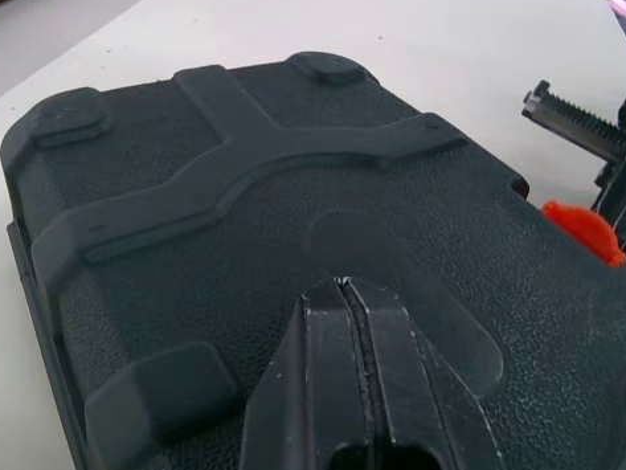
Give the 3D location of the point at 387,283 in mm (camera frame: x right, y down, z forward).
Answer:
(18, 12, 125)

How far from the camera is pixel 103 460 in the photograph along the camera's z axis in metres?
0.096

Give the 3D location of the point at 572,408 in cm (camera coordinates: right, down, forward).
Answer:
(5.3, 3.6, 10.6)

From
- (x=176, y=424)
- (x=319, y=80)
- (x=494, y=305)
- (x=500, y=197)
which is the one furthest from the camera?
(x=319, y=80)

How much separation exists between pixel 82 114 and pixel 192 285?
87 millimetres

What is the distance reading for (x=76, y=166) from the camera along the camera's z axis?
0.155 metres

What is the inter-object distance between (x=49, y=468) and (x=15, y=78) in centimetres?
24.5

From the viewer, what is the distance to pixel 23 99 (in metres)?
0.281

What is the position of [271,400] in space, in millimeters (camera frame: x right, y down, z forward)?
(-5, 21, 65)

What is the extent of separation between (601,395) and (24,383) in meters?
0.156

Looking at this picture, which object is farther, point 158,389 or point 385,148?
point 385,148

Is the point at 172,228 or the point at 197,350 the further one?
the point at 172,228

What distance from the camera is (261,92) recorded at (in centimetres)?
19.2

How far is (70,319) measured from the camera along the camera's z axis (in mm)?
119

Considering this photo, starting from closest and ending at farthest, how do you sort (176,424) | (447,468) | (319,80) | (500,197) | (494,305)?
(447,468), (176,424), (494,305), (500,197), (319,80)

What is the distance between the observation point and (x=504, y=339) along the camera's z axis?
11.7cm

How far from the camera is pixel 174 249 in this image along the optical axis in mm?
128

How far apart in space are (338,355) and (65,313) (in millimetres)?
81

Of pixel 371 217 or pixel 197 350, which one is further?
pixel 371 217

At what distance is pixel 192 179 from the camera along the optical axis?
0.150m

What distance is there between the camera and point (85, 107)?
0.575 ft

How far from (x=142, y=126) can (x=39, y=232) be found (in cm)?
5.1

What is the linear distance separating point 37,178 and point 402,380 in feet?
0.437
